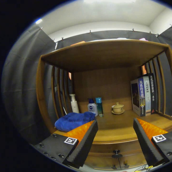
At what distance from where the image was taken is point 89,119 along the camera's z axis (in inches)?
13.37

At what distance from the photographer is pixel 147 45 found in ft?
0.633

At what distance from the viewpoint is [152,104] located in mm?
299

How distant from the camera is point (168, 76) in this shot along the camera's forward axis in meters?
0.566

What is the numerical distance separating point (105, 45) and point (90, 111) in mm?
455

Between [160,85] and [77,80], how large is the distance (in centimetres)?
57.4

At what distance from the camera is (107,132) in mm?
266

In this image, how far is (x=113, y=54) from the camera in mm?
327

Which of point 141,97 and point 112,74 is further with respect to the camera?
point 112,74

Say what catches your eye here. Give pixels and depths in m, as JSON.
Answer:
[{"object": "wooden bench", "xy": [114, 130], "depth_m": 0.267}, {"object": "lidded cup", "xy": [118, 108], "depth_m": 0.437}, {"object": "white bottle", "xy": [74, 103], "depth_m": 0.522}, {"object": "blue-capped bottle", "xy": [92, 107], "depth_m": 0.497}, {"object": "blue towel", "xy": [75, 120], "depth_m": 0.330}]

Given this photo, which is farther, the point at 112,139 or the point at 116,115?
the point at 116,115

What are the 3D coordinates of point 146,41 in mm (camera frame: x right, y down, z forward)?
(195, -195, 176)

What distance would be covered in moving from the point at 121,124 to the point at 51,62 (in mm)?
506

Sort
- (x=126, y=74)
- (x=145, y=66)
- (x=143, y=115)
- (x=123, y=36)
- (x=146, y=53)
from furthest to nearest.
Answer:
(x=123, y=36) → (x=126, y=74) → (x=145, y=66) → (x=143, y=115) → (x=146, y=53)

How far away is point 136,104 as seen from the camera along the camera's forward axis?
0.377 meters

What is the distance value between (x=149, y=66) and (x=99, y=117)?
0.500 meters

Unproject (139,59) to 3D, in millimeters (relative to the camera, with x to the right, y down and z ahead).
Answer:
(286, -184, 346)

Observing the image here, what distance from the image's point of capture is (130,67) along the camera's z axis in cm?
51.4
